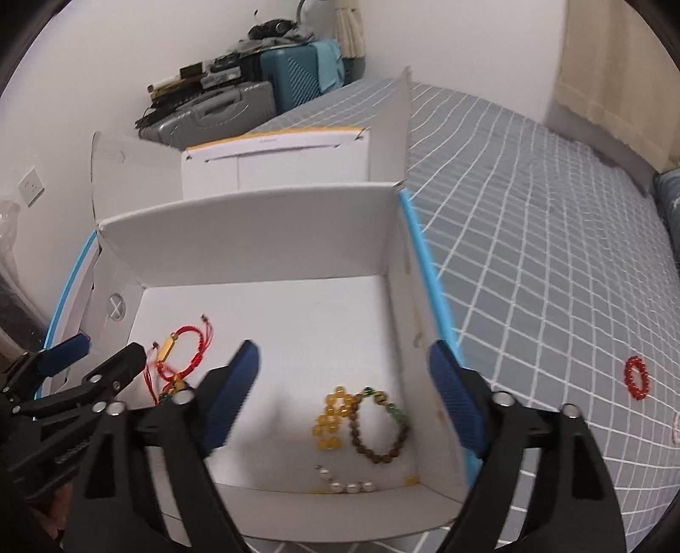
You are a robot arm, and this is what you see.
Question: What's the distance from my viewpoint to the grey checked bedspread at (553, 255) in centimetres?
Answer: approx. 33.7 centimetres

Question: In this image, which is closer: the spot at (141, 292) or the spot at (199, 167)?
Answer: the spot at (141, 292)

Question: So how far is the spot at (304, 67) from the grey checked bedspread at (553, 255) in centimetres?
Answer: approx. 97.8 centimetres

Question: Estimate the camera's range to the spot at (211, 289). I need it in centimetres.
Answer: approx. 28.4 centimetres

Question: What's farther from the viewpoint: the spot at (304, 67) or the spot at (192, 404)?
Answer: the spot at (304, 67)

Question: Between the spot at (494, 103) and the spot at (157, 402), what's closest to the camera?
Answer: the spot at (157, 402)

